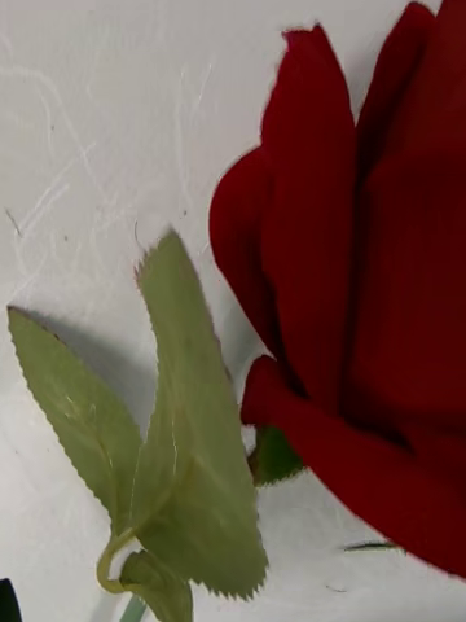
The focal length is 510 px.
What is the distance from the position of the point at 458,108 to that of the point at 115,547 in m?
0.14

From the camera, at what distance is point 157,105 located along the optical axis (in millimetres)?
100

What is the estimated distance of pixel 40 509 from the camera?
5.48 inches

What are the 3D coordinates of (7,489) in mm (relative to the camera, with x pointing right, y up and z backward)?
(-62, -49, -136)

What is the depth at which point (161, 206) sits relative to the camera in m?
0.11

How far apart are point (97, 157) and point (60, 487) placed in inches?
3.46

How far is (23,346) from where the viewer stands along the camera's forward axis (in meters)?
0.12

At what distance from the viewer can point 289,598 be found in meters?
0.15

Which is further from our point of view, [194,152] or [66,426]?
[66,426]

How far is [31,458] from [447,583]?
132mm

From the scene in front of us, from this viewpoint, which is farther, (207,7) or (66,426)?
(66,426)

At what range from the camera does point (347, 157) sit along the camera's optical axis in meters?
0.10

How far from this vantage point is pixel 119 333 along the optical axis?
0.12 metres

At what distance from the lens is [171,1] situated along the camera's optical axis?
3.69 inches

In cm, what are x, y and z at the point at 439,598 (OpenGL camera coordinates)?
(6.7, -9.2, -15.7)

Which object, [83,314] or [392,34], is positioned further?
[83,314]
